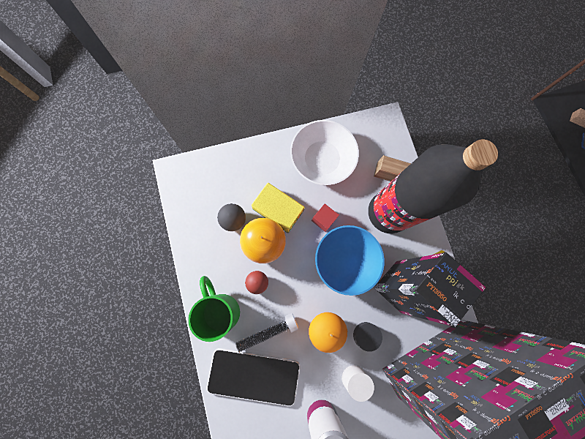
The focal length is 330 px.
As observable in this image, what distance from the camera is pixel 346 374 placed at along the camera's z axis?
575mm

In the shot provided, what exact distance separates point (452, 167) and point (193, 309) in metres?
0.42

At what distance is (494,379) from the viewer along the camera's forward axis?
402 millimetres

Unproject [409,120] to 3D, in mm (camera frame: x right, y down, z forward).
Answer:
(489, -415, 1376)

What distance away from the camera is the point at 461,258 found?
4.181 feet

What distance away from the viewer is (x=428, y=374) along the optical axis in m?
0.49

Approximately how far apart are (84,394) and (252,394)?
895mm

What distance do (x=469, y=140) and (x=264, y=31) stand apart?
1.07 metres

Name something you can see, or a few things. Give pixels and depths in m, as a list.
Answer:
- block (389,167): 0.634 m
- bottle (431,186): 0.415 m
- sponge (278,207): 0.622 m
- phone (254,377): 0.586 m

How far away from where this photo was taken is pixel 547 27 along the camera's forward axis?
1.49 metres

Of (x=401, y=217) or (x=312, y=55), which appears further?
(x=312, y=55)

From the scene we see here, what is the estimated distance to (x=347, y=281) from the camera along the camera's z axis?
624 mm

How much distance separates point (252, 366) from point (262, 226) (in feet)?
0.83

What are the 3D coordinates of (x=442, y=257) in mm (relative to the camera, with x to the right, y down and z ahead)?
(206, 52, 451)

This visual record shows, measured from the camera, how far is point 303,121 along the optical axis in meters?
1.09

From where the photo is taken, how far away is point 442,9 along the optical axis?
1.49 meters

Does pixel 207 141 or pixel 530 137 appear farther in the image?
pixel 530 137

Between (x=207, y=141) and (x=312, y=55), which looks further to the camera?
(x=207, y=141)
